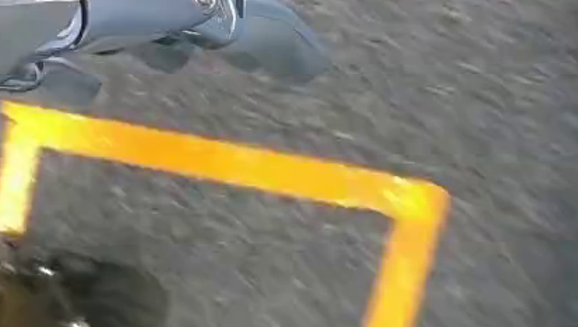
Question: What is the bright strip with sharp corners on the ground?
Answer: A yellow-orange outline, like tape or paint

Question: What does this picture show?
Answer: A yellow-orange outline with square corners lies on a rough grey surface, with shiny silvery parts at the top left and something dark and blurry at the bottom left.

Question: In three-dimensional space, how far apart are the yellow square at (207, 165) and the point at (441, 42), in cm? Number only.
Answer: 23.2

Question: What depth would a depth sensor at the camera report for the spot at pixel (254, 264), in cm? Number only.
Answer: 55.3

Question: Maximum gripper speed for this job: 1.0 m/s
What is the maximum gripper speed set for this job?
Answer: 1.0 m/s

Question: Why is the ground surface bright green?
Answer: It isn't green; it's grey.

